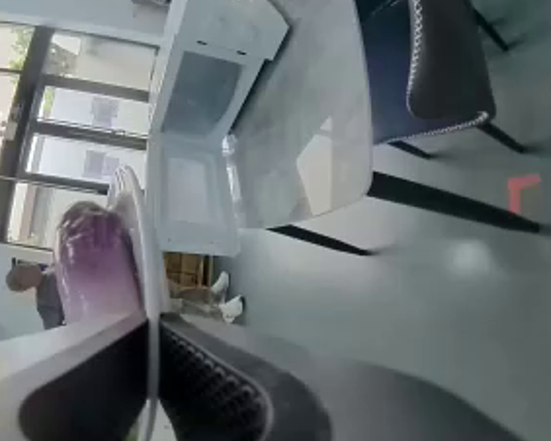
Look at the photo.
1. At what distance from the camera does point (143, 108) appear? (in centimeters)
386.6 cm.
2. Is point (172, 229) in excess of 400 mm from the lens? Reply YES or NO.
YES.
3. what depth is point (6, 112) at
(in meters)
2.765 m.
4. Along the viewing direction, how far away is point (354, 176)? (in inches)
18.8 in.
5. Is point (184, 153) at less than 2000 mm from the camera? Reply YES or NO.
YES.
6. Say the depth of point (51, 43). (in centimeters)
305.2 cm.
